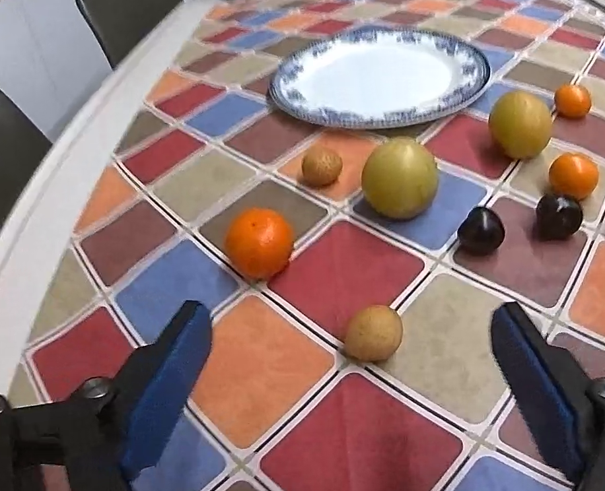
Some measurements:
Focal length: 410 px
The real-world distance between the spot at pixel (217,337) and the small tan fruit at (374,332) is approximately 3.5 in.
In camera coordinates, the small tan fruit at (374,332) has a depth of 7.2 in.
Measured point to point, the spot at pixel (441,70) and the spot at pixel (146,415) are 15.6 in apart.
